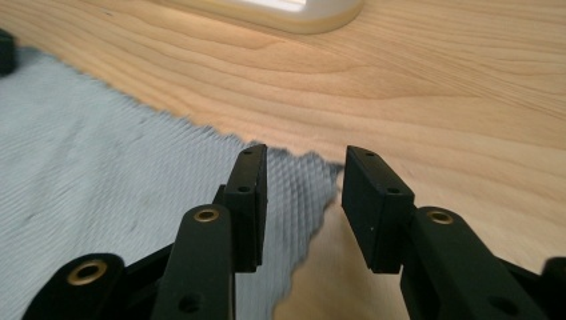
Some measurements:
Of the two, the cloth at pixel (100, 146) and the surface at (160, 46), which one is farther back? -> the surface at (160, 46)
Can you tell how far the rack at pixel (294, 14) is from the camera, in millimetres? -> approx. 165 mm
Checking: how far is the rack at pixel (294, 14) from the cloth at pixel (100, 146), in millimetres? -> approx. 127 mm
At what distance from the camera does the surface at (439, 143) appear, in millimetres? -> approx. 126 mm
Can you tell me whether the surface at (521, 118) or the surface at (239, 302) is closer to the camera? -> the surface at (239, 302)
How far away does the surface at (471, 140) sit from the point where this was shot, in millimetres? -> approx. 125 mm
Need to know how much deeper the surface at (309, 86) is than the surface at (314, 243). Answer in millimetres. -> approx. 41 mm
